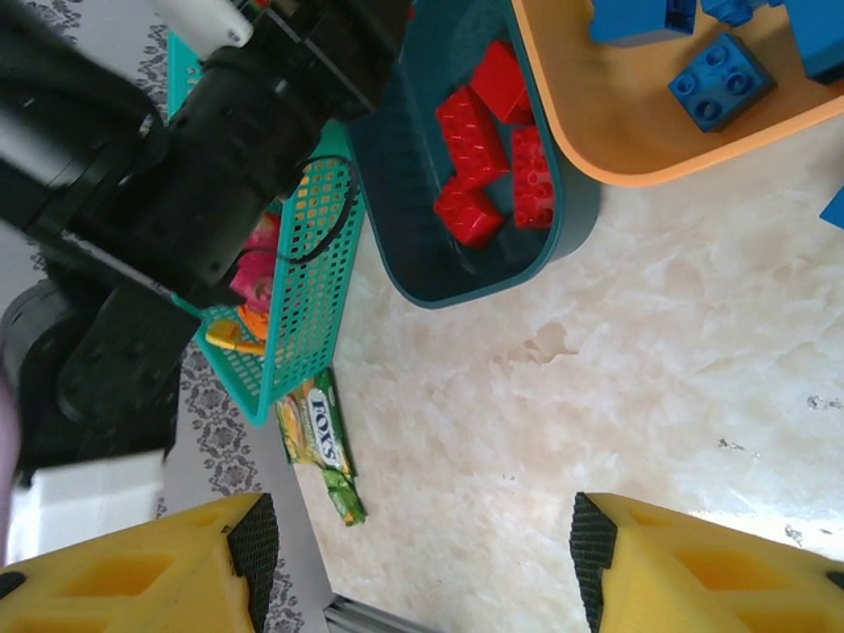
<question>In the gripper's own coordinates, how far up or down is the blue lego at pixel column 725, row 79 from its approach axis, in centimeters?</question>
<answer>up 7.0 centimeters</answer>
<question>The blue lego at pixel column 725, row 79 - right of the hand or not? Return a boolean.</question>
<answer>true</answer>
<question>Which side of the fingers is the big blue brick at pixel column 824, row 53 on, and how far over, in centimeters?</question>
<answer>right 15.8 centimeters</answer>
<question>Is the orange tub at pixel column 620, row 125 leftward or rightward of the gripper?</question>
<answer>right</answer>
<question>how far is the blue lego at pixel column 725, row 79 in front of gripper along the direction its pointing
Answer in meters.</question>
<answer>0.192 meters</answer>
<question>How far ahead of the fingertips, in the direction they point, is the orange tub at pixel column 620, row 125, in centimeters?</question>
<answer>23.8 centimeters</answer>
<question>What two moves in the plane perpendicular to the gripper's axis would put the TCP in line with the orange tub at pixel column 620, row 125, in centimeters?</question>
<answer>right 11.1 centimeters, then up 4.6 centimeters</answer>
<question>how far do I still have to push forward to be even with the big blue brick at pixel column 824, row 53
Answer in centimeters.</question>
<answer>15.8 centimeters</answer>
